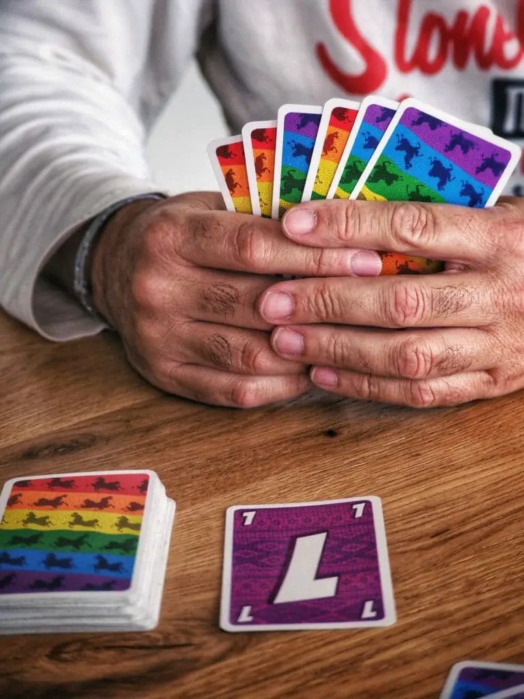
need width of the playing card at (x=307, y=566)
Give it in inches. No need to be exact. Just the number.
Answer:
2
Compute the depth of the rainbow striped card back at (x=293, y=153) in camera coordinates. Give it in inches. No need to be exact. Just the number.
Answer:
17
Please determine how far apart the beaded bracelet at (x=86, y=251) and the playing card at (x=307, y=566) are. Give it in inches. No need to be exact. Just the number.
Answer:
8
